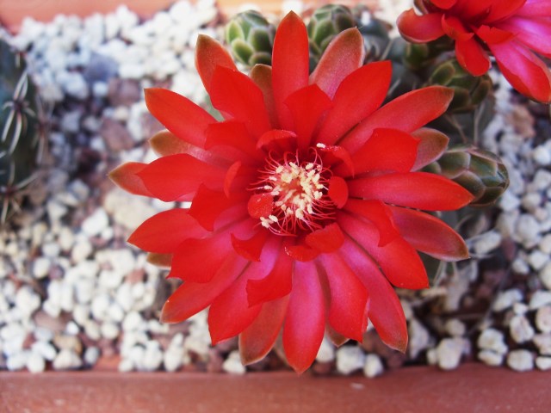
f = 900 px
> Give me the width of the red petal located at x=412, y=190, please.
0.5 centimetres or so.
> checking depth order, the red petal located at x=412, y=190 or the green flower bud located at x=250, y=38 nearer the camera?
The red petal is in front.
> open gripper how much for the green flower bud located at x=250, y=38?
Around 0.9 centimetres across.
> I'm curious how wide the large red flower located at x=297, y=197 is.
I'd say 5.7 centimetres.
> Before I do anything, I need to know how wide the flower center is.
roughly 1.4 centimetres
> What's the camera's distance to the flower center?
Estimated at 15.2 centimetres.
